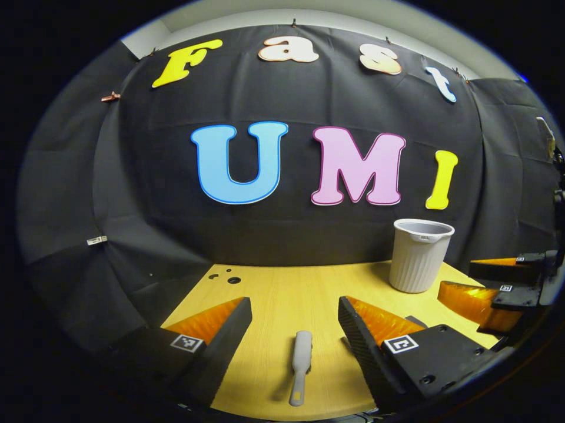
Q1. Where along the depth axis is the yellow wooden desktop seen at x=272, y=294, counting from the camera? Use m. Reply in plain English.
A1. The distance from the camera to the yellow wooden desktop seen at x=272, y=294 is 0.511 m.

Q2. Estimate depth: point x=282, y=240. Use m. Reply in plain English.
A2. In this image, the depth of point x=282, y=240 is roughly 0.633 m.

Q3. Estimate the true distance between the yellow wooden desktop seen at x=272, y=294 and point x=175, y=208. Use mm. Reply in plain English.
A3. The estimated distance from point x=175, y=208 to the yellow wooden desktop seen at x=272, y=294 is 459 mm.

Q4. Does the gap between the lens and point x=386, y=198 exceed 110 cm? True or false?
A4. false

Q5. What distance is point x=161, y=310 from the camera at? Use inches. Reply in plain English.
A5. Point x=161, y=310 appears at a camera distance of 16.4 in.

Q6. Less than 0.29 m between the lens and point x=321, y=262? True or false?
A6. false

